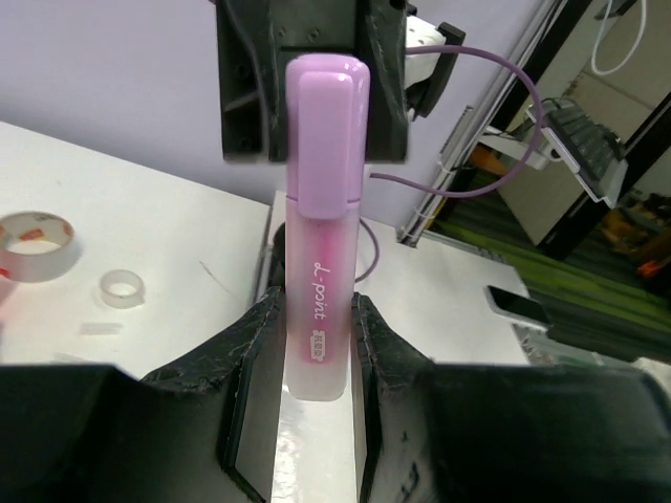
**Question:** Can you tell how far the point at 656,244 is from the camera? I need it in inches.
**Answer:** ~151.3 inches

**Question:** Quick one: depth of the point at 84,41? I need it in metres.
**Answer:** ~0.670 metres

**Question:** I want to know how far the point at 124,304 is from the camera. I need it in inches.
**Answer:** ~20.4 inches

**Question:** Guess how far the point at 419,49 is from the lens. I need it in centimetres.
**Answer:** ~41.3 centimetres

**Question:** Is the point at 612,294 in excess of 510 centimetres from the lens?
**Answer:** No

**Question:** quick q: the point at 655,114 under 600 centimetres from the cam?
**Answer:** Yes

